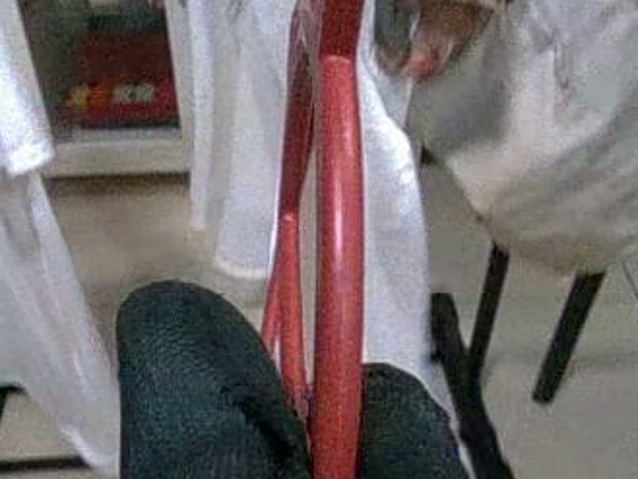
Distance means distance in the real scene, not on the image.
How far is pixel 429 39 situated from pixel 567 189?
185 millimetres

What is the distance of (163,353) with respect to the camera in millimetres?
79

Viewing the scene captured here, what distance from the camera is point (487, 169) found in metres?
0.705

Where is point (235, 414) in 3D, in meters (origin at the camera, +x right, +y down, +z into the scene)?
(-0.008, 0.016, 0.069)

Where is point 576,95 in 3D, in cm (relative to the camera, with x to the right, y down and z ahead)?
(20.1, -11.2, 65.3)

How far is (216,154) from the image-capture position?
0.835m

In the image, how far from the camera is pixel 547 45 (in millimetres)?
641

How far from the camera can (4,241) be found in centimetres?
76.6

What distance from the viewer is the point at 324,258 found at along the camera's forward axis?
7.3cm

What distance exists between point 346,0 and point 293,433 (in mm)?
40

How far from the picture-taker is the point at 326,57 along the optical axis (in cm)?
7.8

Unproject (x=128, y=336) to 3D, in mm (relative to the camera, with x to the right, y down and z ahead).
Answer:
(-22, 11, 89)

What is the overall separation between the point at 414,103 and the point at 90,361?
0.426 meters

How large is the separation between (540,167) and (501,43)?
0.113 meters

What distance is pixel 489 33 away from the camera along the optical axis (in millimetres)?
630

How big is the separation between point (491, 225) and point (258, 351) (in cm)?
67.7

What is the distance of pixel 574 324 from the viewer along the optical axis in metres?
1.005
